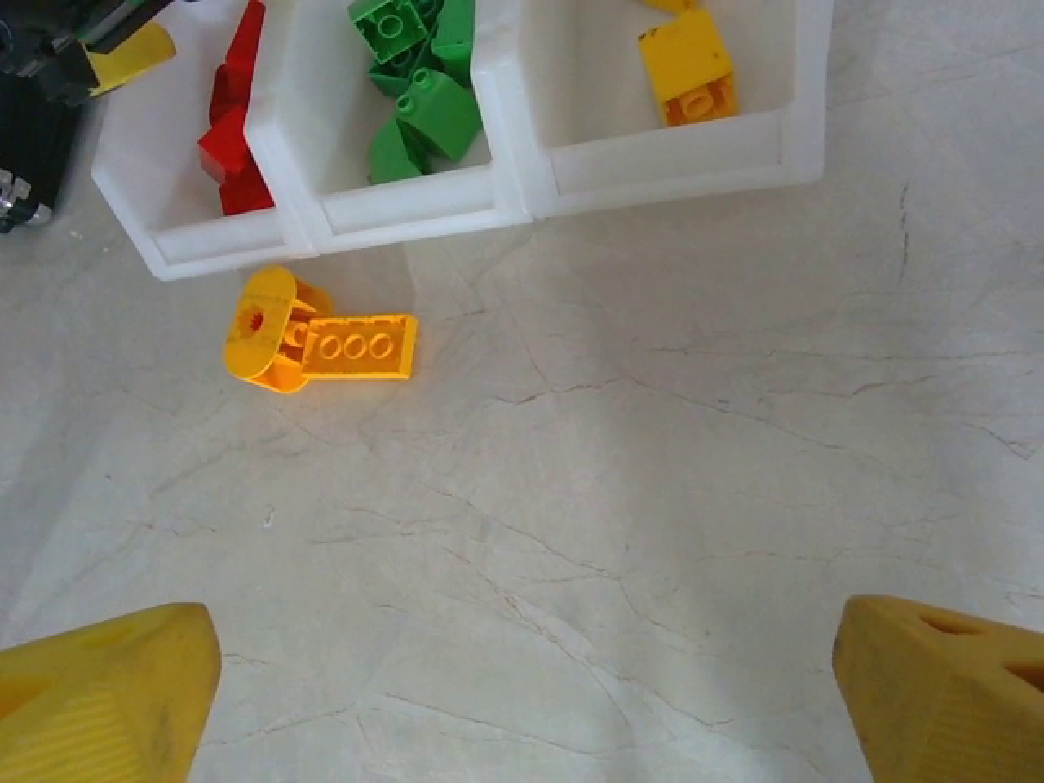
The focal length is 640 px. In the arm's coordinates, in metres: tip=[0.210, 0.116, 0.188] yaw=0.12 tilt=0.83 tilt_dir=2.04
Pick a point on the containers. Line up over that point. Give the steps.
Containers: pixel (653, 163)
Going straight down, the gripper lands at: (687, 609)
Offset right in the picture ≈ 0.008 m, ignoring height (the point only appears left of the landing spot because of the viewpoint)
Offset up in the picture ≈ 0.173 m
Picture right, in the arm's axes = (cos(yaw), sin(yaw)) = (cos(0.12), sin(0.12)) = (0.993, 0.120)
Picture up, in the arm's axes = (-sin(yaw), cos(yaw)) = (-0.120, 0.993)
Move = offset right × picture right + offset up × picture up = 0.008 × (0.993, 0.120) + 0.173 × (-0.120, 0.993) = (-0.013, 0.173) m
Target = tip + move = (0.210, 0.116) + (-0.013, 0.173) = (0.197, 0.289) m
Length of the move = √((-0.013)² + 0.173²) = 0.173 m
Lined up before the move (within 0.02 m)? 0.173 ≥ 0.02, so no
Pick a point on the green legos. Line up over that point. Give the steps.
Green legos: pixel (416, 106)
Going straight down, the gripper lands at: (687, 609)
Offset right in the picture ≈ -0.108 m
Offset up in the picture ≈ 0.245 m
Picture right, in the arm's axes = (cos(yaw), sin(yaw)) = (cos(0.12), sin(0.12)) = (0.993, 0.120)
Picture up, in the arm's axes = (-sin(yaw), cos(yaw)) = (-0.120, 0.993)
Move = offset right × picture right + offset up × picture up = -0.108 × (0.993, 0.120) + 0.245 × (-0.120, 0.993) = (-0.137, 0.230) m
Target = tip + move = (0.210, 0.116) + (-0.137, 0.230) = (0.073, 0.346) m
Length of the move = √((-0.137)² + 0.230²) = 0.268 m
Lined up before the move (within 0.02 m)? 0.268 ≥ 0.02, so no
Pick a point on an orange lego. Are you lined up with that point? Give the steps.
Orange lego: pixel (689, 69)
Going straight down, the gripper lands at: (687, 609)
Offset right in the picture ≈ 0.026 m
Offset up in the picture ≈ 0.217 m
Picture right, in the arm's axes = (cos(yaw), sin(yaw)) = (cos(0.12), sin(0.12)) = (0.993, 0.120)
Picture up, in the arm's axes = (-sin(yaw), cos(yaw)) = (-0.120, 0.993)
Move = offset right × picture right + offset up × picture up = 0.026 × (0.993, 0.120) + 0.217 × (-0.120, 0.993) = (0.000, 0.219) m
Target = tip + move = (0.210, 0.116) + (0.000, 0.219) = (0.210, 0.335) m
Length of the move = √(0.000² + 0.219²) = 0.219 m
Lined up (within 0.02 m)? 0.219 ≥ 0.02, so no
